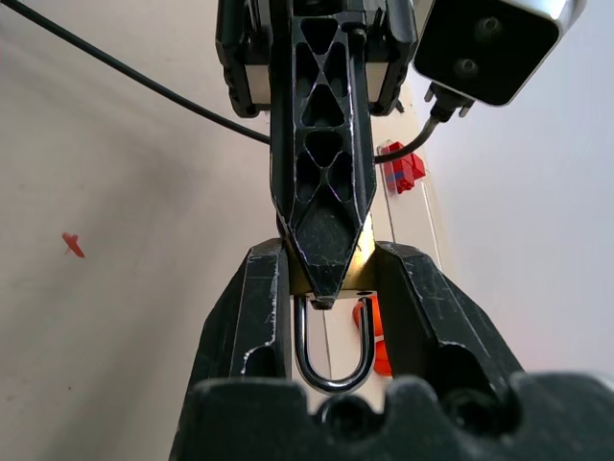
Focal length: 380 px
lens-to-spot at pixel (259, 357) distance: 6.2 centimeters
the spot at pixel (32, 288) vs the spot at pixel (397, 74) farther: the spot at pixel (32, 288)
the spot at pixel (32, 288) distance from the spot at pixel (259, 357): 17.4 centimeters
3D distance between the spot at pixel (397, 74) and the spot at pixel (445, 183): 58.5 centimeters
extra depth of the spot at pixel (355, 29) over the spot at pixel (352, 400): 4.8 centimeters
distance from camera to the spot at pixel (445, 183): 66.7 centimeters
